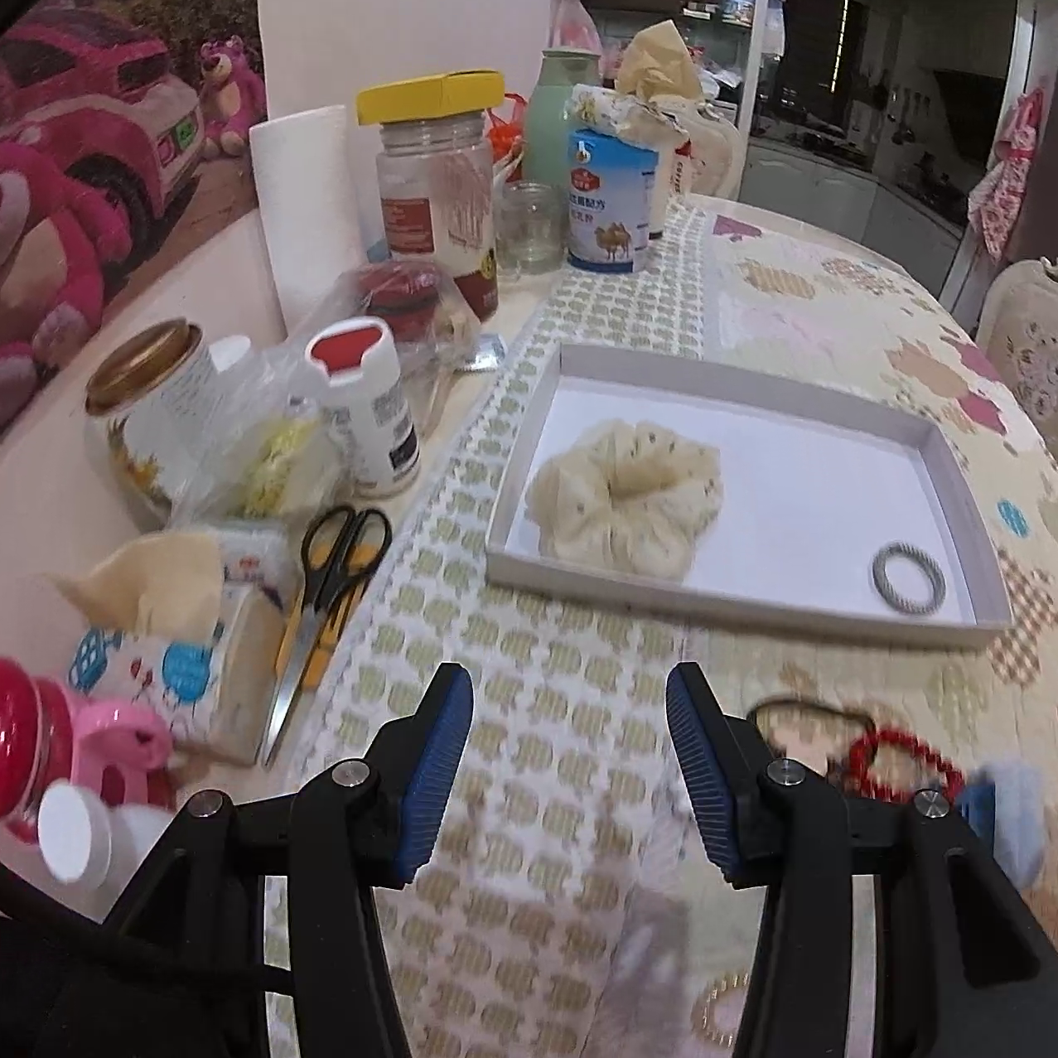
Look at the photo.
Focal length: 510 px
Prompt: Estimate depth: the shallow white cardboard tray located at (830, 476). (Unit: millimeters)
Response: 344 millimeters.

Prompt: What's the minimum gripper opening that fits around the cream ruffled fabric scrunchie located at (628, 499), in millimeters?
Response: 110 millimeters.

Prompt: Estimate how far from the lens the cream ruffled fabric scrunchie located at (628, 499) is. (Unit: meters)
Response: 0.289 meters.

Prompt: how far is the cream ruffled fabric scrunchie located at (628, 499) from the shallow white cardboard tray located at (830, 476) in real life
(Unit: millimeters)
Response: 172 millimeters.

